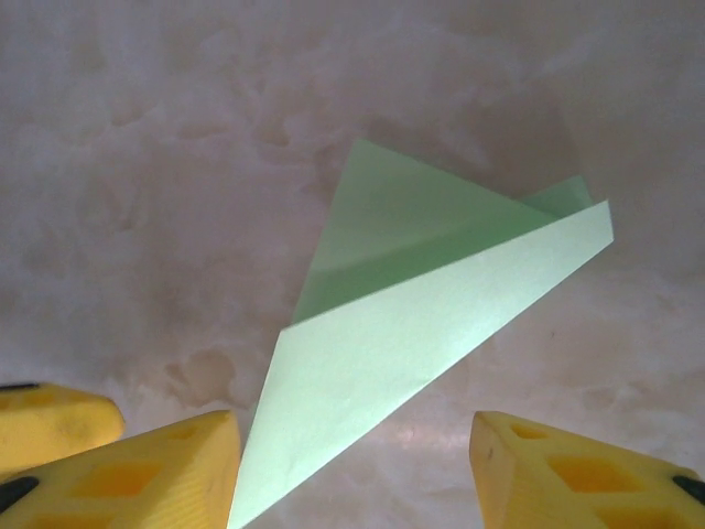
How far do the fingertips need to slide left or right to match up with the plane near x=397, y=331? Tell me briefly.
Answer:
Just about 1.4 centimetres right.
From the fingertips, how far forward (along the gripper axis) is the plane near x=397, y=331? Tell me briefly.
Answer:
4.7 centimetres or so.
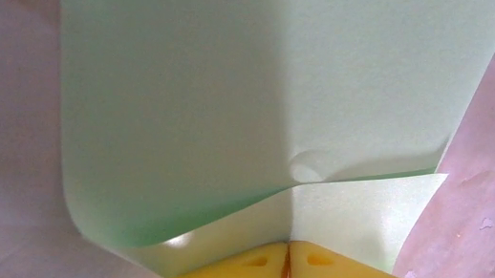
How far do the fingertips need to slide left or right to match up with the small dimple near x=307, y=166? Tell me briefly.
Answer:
Just about 0.5 centimetres right.
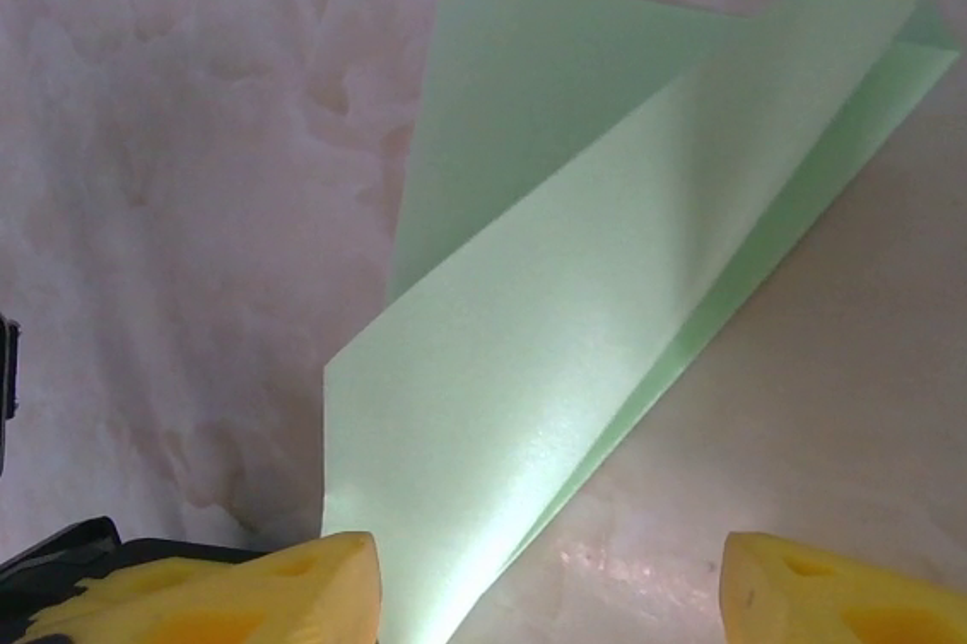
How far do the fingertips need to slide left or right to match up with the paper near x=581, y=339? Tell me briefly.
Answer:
Just about 0.5 centimetres right.
